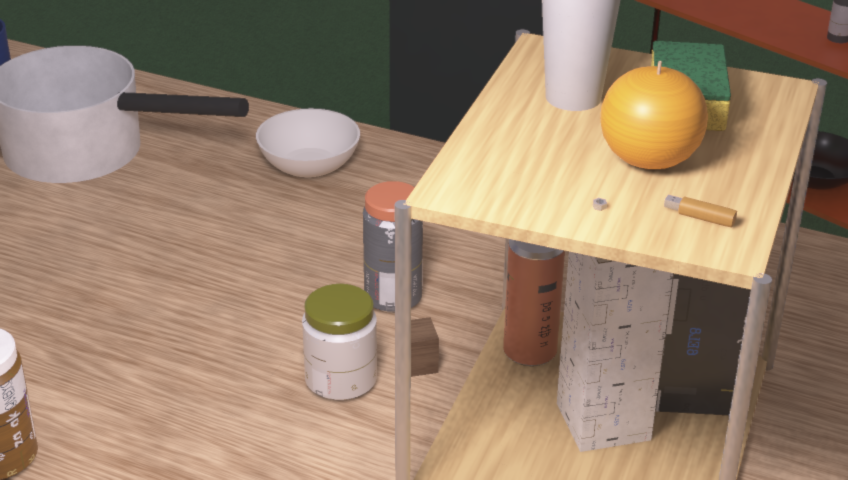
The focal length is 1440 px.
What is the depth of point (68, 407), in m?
1.357
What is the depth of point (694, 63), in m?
1.193
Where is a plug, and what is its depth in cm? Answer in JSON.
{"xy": [702, 210], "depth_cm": 105.2}
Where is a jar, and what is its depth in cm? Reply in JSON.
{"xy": [384, 245], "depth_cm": 143.1}
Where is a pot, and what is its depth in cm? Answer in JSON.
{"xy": [86, 129], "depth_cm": 165.5}
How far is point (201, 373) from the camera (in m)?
1.400
